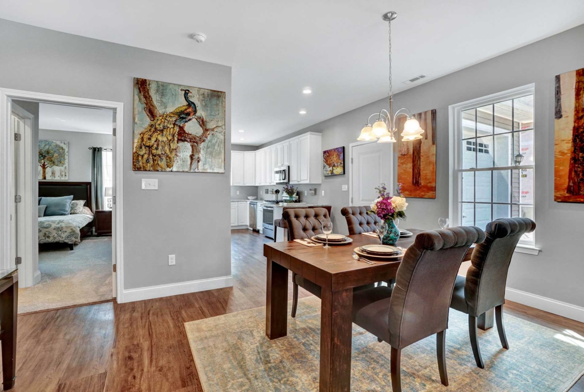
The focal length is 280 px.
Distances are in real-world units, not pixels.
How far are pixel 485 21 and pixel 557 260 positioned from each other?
2.22 meters

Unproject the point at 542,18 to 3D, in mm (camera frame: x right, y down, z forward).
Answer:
(2051, -1456, 2305)

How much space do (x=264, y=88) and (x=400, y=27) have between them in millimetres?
2039

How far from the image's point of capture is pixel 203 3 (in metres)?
2.16

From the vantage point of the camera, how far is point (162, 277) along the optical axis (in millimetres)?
2990

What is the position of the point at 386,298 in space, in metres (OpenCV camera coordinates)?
(0.58, 0.64, 1.74)

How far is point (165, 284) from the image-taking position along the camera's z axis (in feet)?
9.85

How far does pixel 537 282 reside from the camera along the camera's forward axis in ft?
8.89

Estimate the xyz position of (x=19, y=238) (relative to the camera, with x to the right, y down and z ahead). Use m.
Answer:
(-3.08, 0.48, 3.18)

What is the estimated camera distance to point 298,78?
11.8ft

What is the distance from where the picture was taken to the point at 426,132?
11.9ft

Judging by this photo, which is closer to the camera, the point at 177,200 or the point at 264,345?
the point at 264,345

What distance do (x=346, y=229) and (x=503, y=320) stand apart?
283cm

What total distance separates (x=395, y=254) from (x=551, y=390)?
113cm

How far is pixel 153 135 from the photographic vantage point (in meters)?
2.89

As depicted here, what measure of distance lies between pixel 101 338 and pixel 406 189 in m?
3.74

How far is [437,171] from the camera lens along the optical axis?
11.7ft

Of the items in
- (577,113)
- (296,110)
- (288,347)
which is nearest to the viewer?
(288,347)

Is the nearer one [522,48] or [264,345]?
[264,345]

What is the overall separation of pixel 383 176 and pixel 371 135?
2.13 meters

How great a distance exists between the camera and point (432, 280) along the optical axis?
1463 mm

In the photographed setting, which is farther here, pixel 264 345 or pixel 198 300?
pixel 198 300

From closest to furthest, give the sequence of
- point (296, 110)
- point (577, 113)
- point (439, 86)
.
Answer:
point (577, 113) → point (439, 86) → point (296, 110)
